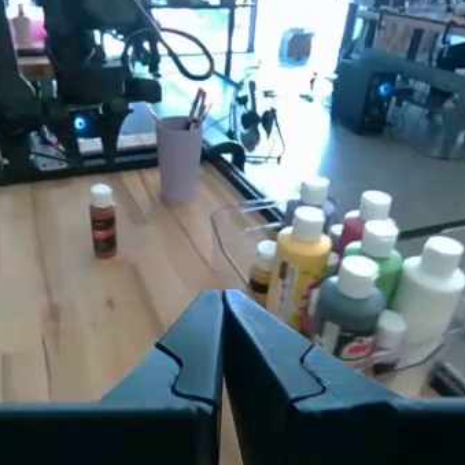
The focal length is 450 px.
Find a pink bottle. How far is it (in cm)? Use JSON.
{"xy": [373, 199], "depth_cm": 42.0}
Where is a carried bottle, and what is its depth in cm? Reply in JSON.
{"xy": [431, 287], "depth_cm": 35.5}
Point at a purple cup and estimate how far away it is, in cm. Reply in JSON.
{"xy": [179, 141], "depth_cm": 68.9}
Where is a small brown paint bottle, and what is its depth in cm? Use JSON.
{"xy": [102, 210], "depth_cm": 57.2}
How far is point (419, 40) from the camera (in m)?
3.47
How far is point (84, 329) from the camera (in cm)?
49.7
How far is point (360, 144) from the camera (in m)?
3.28
